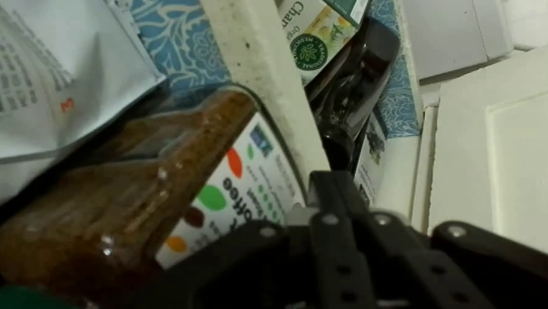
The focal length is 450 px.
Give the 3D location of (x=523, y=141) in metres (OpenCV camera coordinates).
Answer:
(0.189, -0.010, 0.355)

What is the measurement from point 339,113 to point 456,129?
0.130 meters

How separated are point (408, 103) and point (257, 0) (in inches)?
14.33

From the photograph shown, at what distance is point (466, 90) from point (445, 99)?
0.021 meters

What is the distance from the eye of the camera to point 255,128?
0.532ft

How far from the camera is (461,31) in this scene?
0.522 metres

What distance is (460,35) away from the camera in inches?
20.66

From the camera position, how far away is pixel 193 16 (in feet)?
0.520

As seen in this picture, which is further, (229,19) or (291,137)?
(291,137)

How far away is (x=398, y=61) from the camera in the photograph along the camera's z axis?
0.462m

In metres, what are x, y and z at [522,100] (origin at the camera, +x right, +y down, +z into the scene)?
(0.210, -0.046, 0.396)

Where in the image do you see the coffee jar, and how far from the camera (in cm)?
[119, 202], 12.6 cm

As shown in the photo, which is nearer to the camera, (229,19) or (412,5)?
(229,19)

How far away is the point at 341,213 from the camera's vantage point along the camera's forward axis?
5.40 inches

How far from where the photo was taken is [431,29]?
1.737ft

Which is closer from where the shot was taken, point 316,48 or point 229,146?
point 229,146

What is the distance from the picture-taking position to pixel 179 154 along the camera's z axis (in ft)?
0.448

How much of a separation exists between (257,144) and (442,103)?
348 millimetres
